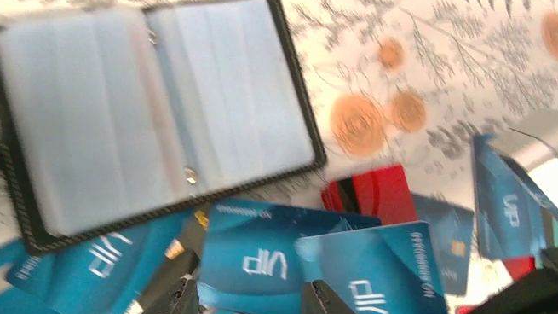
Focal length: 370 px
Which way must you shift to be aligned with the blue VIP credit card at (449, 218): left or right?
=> It's right for the blue VIP credit card at (449, 218).
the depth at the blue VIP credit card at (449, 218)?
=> 23.5 centimetres, roughly.
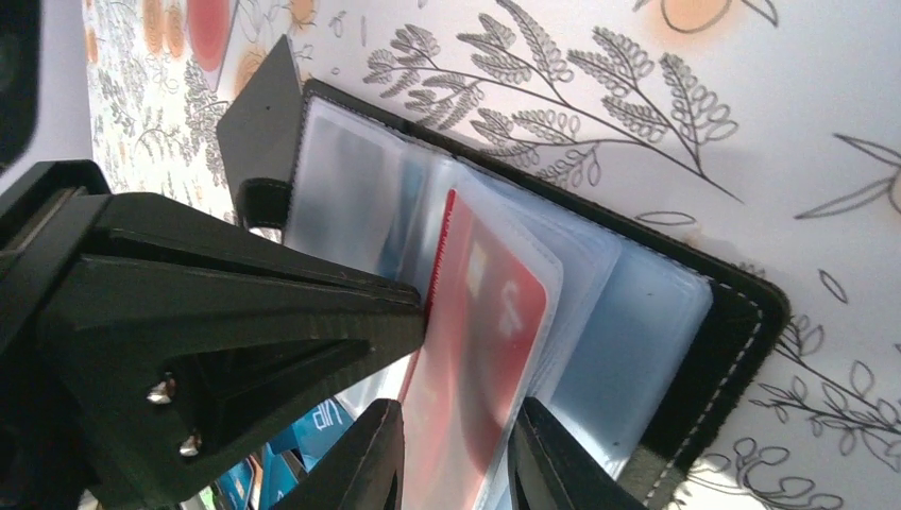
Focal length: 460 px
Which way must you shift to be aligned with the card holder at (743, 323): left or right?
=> It's right for the card holder at (743, 323).
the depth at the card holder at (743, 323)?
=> 8.1 centimetres, roughly.
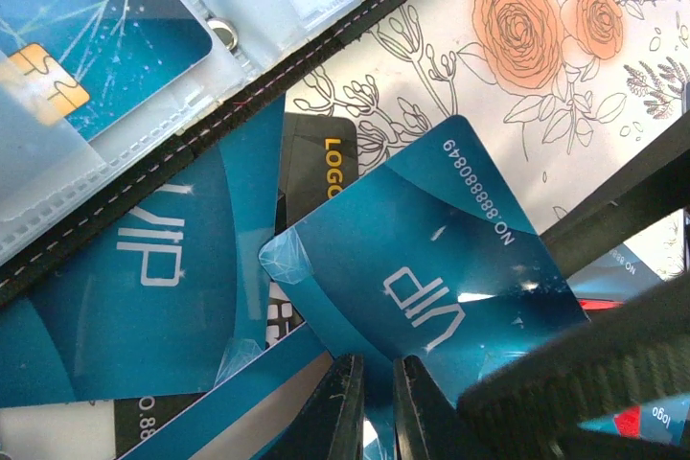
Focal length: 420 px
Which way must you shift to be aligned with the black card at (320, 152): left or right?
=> It's left for the black card at (320, 152).
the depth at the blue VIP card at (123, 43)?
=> 7.2 centimetres, roughly.
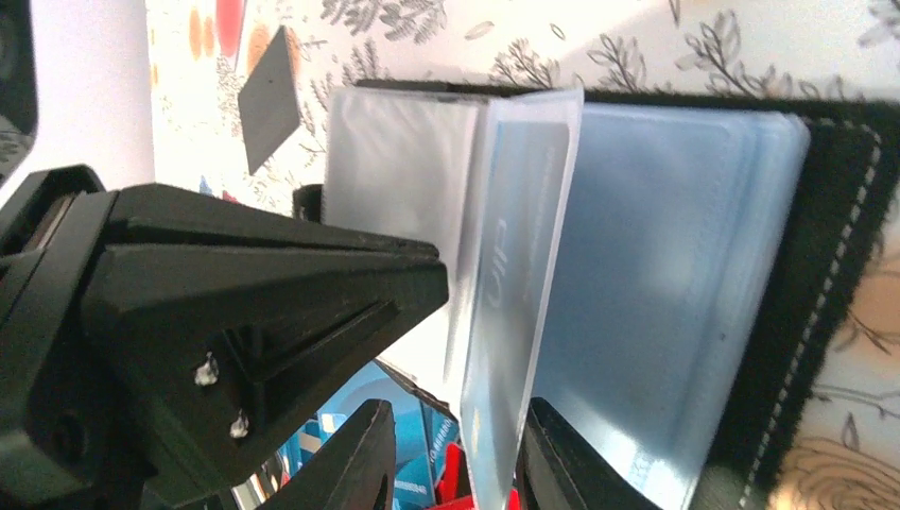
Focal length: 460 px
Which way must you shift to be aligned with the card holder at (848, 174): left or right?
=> It's right for the card holder at (848, 174).
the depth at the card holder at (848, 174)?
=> 7.2 centimetres, roughly.
